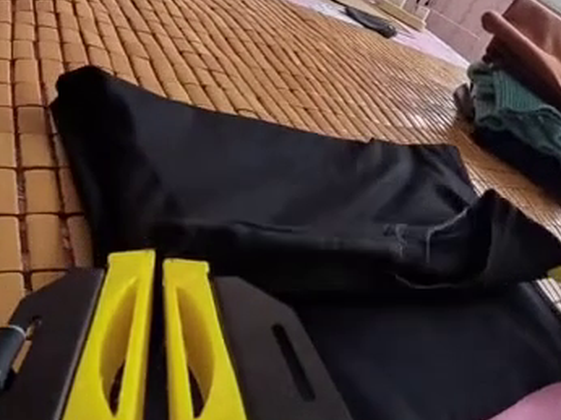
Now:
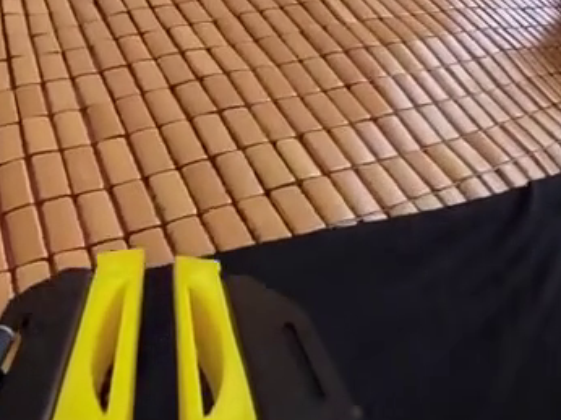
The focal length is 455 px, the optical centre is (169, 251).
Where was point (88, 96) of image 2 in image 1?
[127, 38]
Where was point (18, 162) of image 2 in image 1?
[79, 47]
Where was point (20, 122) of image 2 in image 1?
[80, 33]
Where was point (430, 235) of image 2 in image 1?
[338, 154]
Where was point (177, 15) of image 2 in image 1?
[187, 25]
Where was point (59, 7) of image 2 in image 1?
out of view
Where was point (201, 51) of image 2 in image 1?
[202, 44]
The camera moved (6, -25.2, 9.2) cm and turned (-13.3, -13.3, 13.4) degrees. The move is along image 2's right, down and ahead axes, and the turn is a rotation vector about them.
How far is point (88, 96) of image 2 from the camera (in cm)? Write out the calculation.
In image 1: (127, 38)
Lens distortion: too large to triangulate
Depth ≈ 38.9 cm
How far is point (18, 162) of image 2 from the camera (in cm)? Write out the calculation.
In image 1: (79, 47)
Lens distortion: too large to triangulate
Depth ≈ 34.6 cm
